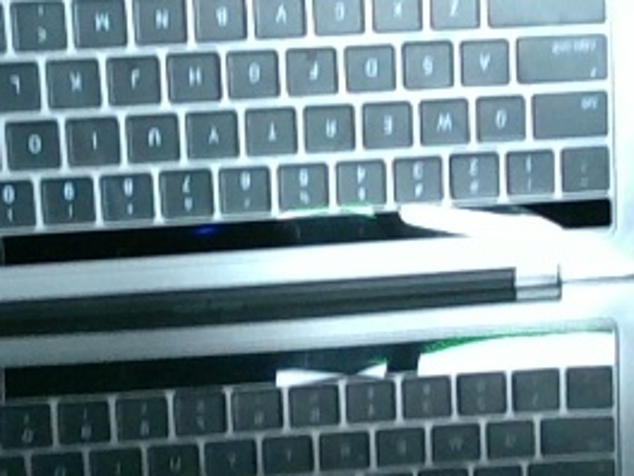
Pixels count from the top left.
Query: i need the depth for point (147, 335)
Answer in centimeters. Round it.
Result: It's about 27 cm away.
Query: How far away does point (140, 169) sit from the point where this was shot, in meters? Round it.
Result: I'd estimate 0.29 m.
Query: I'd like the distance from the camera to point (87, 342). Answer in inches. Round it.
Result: About 10 in from the camera.
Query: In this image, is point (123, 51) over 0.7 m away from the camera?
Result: No
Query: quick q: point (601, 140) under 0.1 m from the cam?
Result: No
